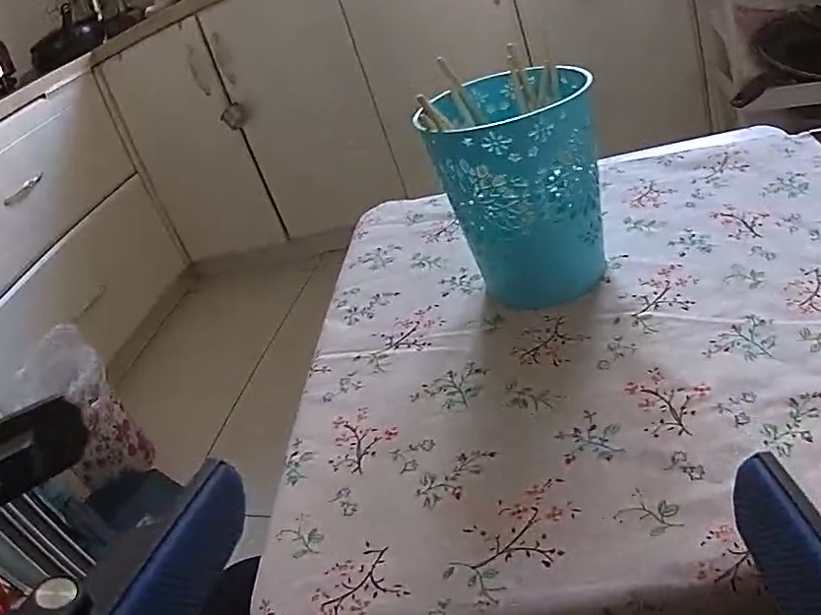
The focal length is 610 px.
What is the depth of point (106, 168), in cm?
135.0
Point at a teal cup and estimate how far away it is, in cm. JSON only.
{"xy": [526, 189], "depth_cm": 40.0}
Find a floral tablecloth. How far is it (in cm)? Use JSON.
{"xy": [688, 386], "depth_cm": 35.5}
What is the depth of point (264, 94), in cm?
132.2
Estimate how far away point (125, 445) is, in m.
1.004
